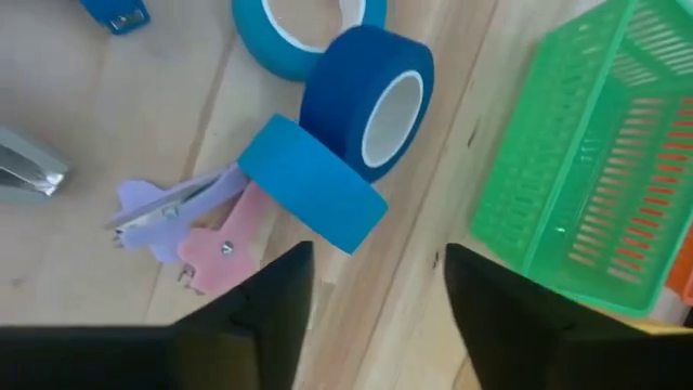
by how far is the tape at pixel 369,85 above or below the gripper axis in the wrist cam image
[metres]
0.049 meters up
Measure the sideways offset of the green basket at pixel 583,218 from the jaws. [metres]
0.155 meters to the right
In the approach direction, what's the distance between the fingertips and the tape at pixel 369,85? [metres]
roughly 0.038 meters
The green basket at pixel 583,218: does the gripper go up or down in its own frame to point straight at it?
down
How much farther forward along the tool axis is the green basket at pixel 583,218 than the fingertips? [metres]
roughly 0.130 meters
